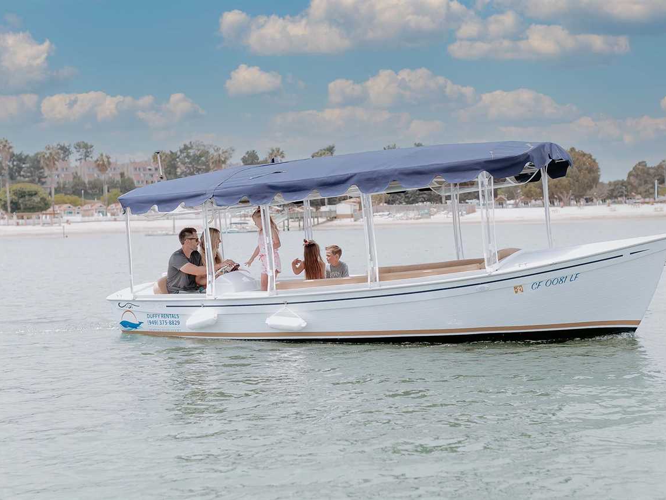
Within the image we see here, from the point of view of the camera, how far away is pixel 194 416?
9306 millimetres

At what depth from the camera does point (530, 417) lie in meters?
8.54

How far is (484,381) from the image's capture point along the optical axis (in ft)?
33.1

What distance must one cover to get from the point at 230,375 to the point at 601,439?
5.35m

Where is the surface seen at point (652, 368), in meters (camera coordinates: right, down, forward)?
(4.20, 1.56, 10.64)

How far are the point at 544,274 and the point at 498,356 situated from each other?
135cm

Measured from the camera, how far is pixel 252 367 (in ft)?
38.5

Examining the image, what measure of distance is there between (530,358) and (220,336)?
4.91m

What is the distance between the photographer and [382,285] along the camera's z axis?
11.5 meters

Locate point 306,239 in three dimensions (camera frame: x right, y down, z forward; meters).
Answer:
(-0.43, -0.17, 13.31)

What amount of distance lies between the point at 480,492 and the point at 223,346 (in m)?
7.26

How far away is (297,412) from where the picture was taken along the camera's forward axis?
9.25 meters

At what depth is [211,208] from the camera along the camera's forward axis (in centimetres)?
1274

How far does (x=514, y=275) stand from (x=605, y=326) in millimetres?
1660

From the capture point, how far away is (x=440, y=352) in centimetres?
1167

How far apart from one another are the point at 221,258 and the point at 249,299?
6.36 feet

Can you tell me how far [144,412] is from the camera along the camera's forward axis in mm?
9596

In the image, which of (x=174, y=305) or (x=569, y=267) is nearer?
(x=569, y=267)

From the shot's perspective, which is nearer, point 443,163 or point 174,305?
point 443,163

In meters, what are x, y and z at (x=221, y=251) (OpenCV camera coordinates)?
(-1.99, 0.03, 14.51)
